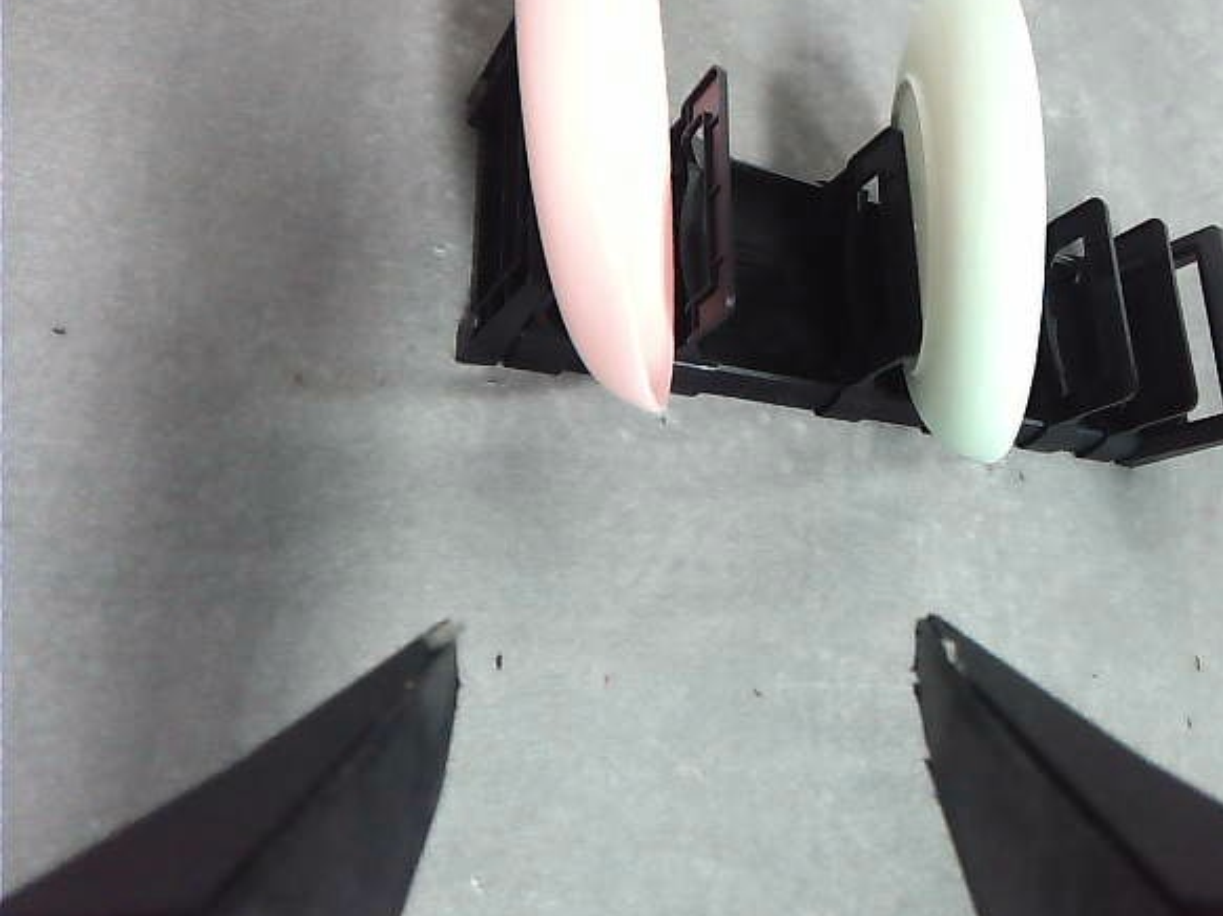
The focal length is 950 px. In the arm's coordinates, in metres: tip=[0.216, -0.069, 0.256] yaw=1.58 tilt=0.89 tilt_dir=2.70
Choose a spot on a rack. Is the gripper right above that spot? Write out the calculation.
Rack: pixel (843, 314)
Spot straight below the gripper: (352, 769)
Error right in the image ≈ 0.189 m
Error up in the image ≈ 0.205 m
Image right, in the arm's axes = (cos(yaw), sin(yaw)) = (cos(1.58), sin(1.58)) = (-0.009, 1.000)
Image up, in the arm's axes = (-sin(yaw), cos(yaw)) = (-1.000, -0.009)
Move = error right × image right + error up × image up = 0.189 × (-0.009, 1.000) + 0.205 × (-1.000, -0.009) = (-0.207, 0.187) m
Target = tip + move = (0.216, -0.069) + (-0.207, 0.187) = (0.009, 0.118) m
Distance to move = √((-0.207)² + 0.187²) = 0.279 m
Lined up (within 0.02 m)? 0.279 ≥ 0.02, so no
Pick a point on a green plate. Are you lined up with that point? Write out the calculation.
Green plate: pixel (971, 202)
Spot straight below the gripper: (352, 769)
Error right in the image ≈ 0.149 m
Error up in the image ≈ 0.174 m
Image right, in the arm's axes = (cos(yaw), sin(yaw)) = (cos(1.58), sin(1.58)) = (-0.009, 1.000)
Image up, in the arm's axes = (-sin(yaw), cos(yaw)) = (-1.000, -0.009)
Move = error right × image right + error up × image up = 0.149 × (-0.009, 1.000) + 0.174 × (-1.000, -0.009) = (-0.175, 0.147) m
Target = tip + move = (0.216, -0.069) + (-0.175, 0.147) = (0.041, 0.078) m
Distance to move = √((-0.175)² + 0.147²) = 0.229 m
Lined up (within 0.02 m)? 0.229 ≥ 0.02, so no
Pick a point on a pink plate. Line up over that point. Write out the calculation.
Pink plate: pixel (602, 146)
Spot straight below the gripper: (352, 769)
Error right in the image ≈ 0.014 m
Error up in the image ≈ 0.145 m
Image right, in the arm's axes = (cos(yaw), sin(yaw)) = (cos(1.58), sin(1.58)) = (-0.009, 1.000)
Image up, in the arm's axes = (-sin(yaw), cos(yaw)) = (-1.000, -0.009)
Move = error right × image right + error up × image up = 0.014 × (-0.009, 1.000) + 0.145 × (-1.000, -0.009) = (-0.145, 0.013) m
Target = tip + move = (0.216, -0.069) + (-0.145, 0.013) = (0.071, -0.056) m
Distance to move = √((-0.145)² + 0.013²) = 0.146 m
Lined up before moving (within 0.02 m)? 0.146 ≥ 0.02, so no
